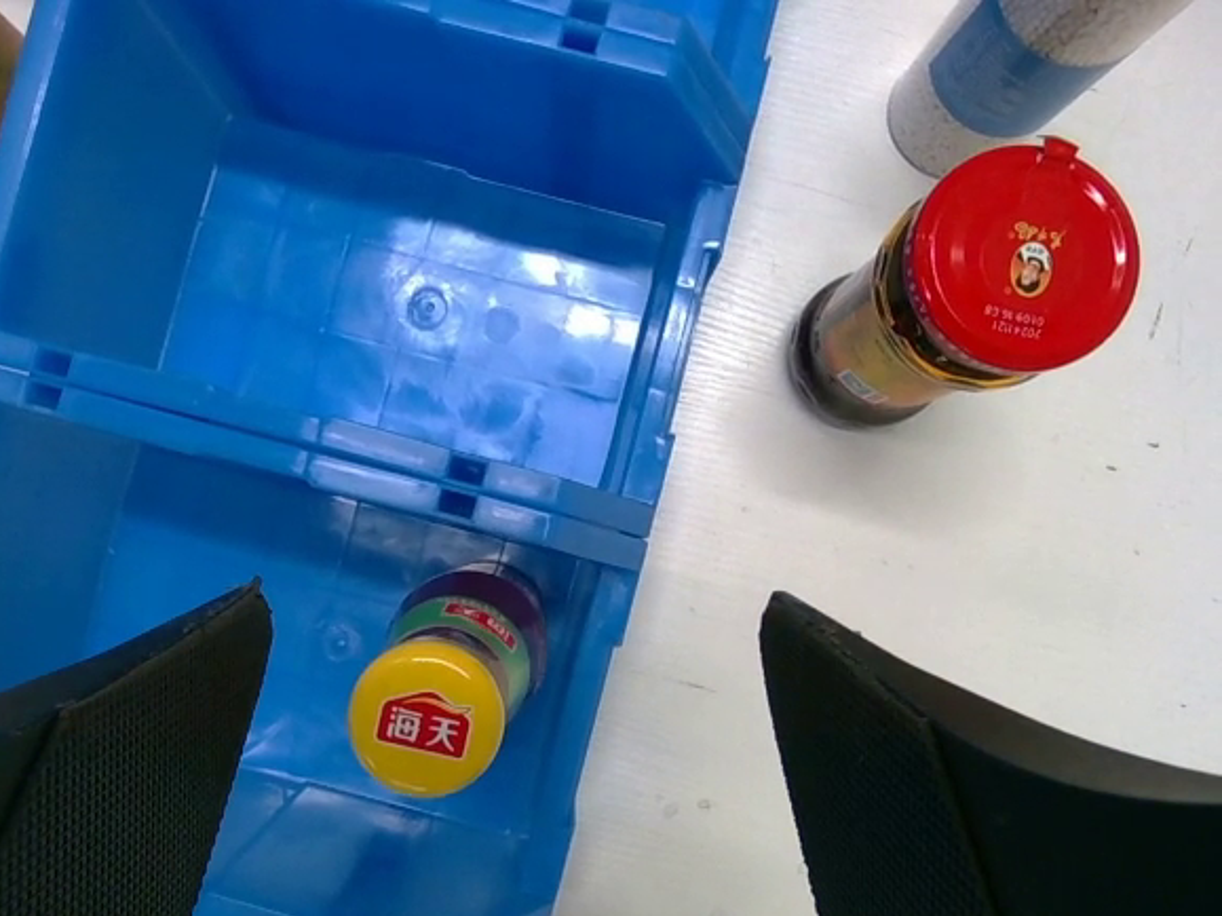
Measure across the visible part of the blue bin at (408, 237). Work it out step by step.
Real size ≈ 24.2 cm
Edge pixels: (13, 92), (711, 269)
Size in the image = √((711 − 13)² + (269 − 92)²) = 720 px
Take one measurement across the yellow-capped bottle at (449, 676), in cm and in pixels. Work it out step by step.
Real size ≈ 3.1 cm
Edge pixels: (391, 642), (513, 714)
Size in the image = √((513 − 391)² + (714 − 642)²) = 142 px
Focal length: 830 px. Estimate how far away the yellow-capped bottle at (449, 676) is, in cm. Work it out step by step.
Distance = focal length × real size / size in the image = 830 × 3.1 / 142 = 18.1 cm
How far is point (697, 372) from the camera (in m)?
0.368
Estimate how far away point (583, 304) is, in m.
0.366
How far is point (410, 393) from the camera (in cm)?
36.7
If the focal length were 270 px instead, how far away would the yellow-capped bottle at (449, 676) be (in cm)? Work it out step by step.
Distance = focal length × real size / size in the image = 270 × 3.1 / 142 = 5.9 cm
